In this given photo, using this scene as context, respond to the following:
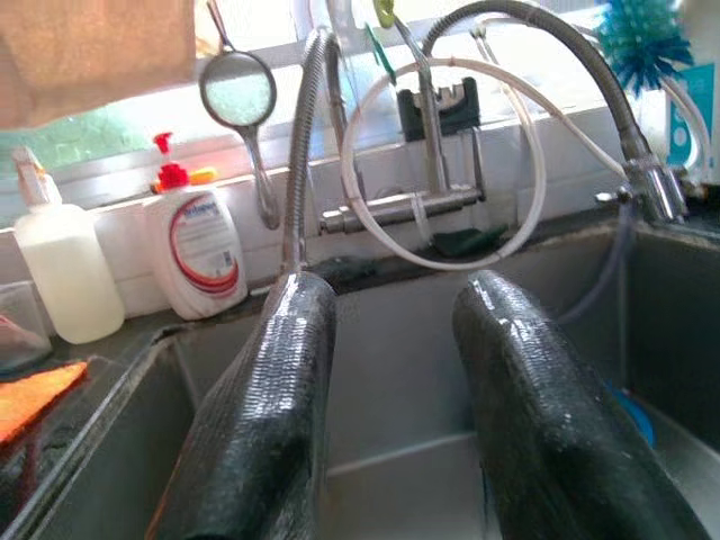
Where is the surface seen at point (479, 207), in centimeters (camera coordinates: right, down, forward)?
(13.4, -7.0, 51.8)

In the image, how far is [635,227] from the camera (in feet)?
1.609

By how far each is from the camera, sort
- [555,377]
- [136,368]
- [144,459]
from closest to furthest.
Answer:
[555,377]
[144,459]
[136,368]

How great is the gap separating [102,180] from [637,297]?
658 mm

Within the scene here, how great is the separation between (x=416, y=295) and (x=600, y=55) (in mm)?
275

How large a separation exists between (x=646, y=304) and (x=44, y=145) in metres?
0.745

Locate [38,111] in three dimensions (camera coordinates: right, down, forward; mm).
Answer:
(-333, -159, 452)

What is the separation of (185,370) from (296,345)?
1.456 feet

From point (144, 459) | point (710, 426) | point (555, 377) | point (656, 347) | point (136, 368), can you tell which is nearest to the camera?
point (555, 377)

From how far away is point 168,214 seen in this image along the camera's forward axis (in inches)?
17.43

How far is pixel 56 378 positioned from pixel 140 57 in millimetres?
325

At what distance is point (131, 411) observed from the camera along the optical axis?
0.348m

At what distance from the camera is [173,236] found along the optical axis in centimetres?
44.5

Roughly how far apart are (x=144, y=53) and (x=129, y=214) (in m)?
0.170

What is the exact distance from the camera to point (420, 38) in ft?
1.469

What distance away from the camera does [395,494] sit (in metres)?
0.483

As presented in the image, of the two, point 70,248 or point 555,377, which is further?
point 70,248

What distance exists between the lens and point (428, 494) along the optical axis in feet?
1.560

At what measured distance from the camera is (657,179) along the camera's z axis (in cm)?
33.8

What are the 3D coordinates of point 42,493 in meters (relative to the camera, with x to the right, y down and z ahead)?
(-0.183, 0.128, 0.252)

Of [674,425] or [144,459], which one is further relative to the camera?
[674,425]

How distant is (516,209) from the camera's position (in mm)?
531

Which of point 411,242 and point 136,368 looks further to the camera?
point 411,242
